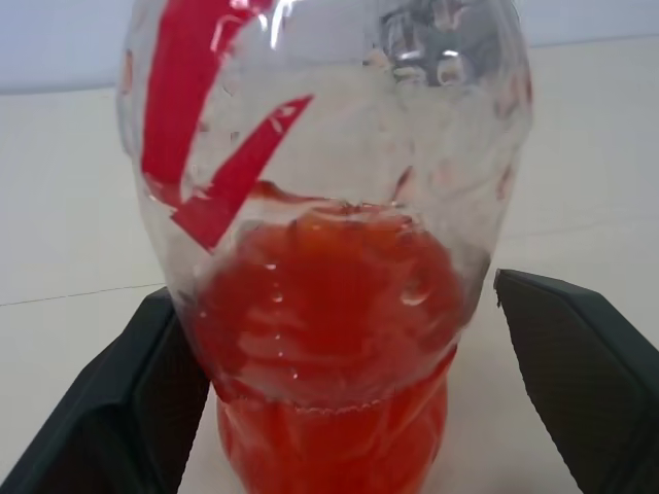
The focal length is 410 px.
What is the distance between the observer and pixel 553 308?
0.077 m

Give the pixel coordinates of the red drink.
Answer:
(330, 340)

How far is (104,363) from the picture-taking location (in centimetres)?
6.3

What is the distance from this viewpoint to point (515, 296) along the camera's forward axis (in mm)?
91

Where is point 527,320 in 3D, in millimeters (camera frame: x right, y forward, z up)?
(42, 86, -15)

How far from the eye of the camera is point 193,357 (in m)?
0.077

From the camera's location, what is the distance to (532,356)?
0.083 m

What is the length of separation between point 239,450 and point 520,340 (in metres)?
0.065

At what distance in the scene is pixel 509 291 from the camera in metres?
0.094

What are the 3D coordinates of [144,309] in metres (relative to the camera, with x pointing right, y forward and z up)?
(-0.033, 0.073, -0.011)

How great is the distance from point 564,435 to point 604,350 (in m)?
0.020

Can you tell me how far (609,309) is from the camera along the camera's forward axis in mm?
71

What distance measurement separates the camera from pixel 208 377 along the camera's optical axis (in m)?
0.084
